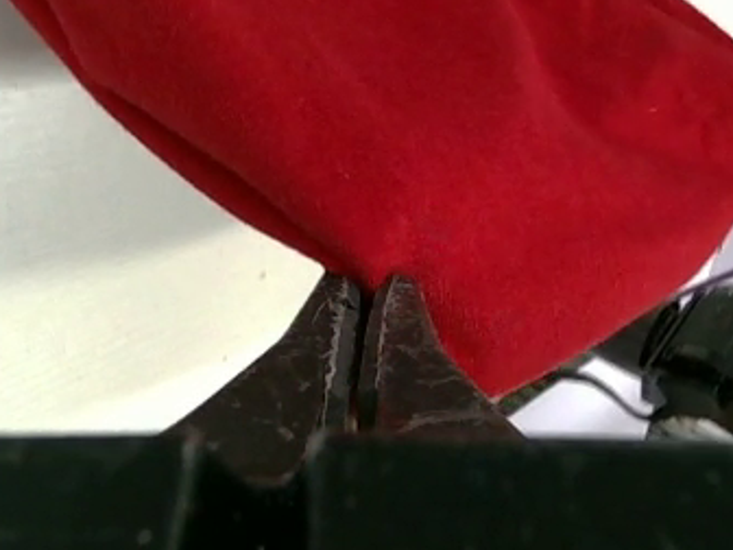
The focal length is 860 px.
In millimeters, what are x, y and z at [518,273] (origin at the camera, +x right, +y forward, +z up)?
(31, 174, 0)

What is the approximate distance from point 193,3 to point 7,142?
103 millimetres

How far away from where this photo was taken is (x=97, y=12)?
6.67 inches

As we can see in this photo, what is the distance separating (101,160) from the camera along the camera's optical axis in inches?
10.81

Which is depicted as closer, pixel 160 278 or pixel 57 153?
pixel 57 153

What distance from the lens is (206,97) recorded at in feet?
0.544

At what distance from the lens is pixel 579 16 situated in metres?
0.272

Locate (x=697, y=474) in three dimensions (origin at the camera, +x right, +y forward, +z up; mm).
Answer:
(13, 34, -8)

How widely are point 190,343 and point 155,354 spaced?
16 millimetres

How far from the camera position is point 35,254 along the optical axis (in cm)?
27.1

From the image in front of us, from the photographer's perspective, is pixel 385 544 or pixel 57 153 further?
pixel 57 153

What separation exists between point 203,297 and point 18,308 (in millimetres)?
77

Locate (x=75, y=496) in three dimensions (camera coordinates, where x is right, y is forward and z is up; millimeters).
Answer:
(-11, 34, -8)

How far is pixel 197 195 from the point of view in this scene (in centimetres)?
31.0

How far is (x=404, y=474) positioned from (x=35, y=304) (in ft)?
0.875

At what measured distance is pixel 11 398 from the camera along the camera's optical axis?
0.940ft

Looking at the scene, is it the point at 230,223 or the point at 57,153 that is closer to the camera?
the point at 57,153

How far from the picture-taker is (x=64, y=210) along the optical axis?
272 millimetres

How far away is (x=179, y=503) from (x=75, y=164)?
0.244 m

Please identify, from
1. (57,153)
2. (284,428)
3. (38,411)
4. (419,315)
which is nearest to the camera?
(284,428)

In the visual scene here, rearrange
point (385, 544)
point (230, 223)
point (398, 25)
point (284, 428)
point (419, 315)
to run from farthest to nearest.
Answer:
point (230, 223) → point (398, 25) → point (419, 315) → point (284, 428) → point (385, 544)

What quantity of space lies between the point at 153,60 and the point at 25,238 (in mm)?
119

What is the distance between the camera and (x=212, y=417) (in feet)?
0.283
